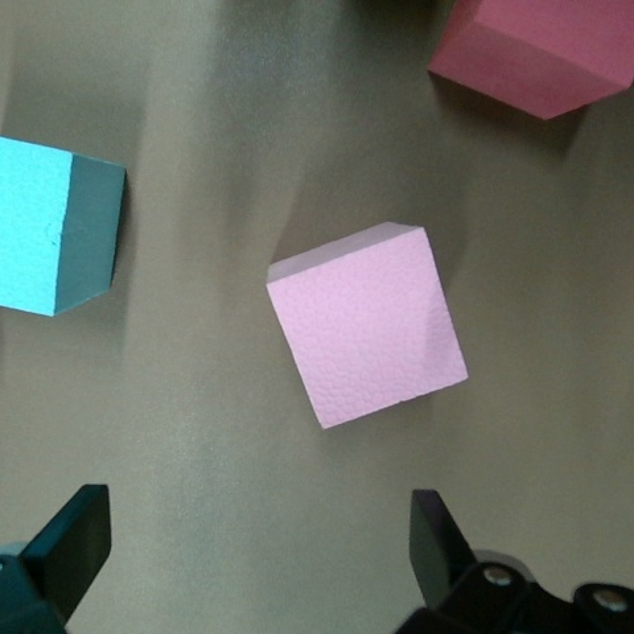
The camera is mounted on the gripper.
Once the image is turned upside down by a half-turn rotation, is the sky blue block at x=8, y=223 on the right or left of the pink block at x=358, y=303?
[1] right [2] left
1
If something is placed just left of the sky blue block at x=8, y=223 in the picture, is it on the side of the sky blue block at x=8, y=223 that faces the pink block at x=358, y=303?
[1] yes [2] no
2
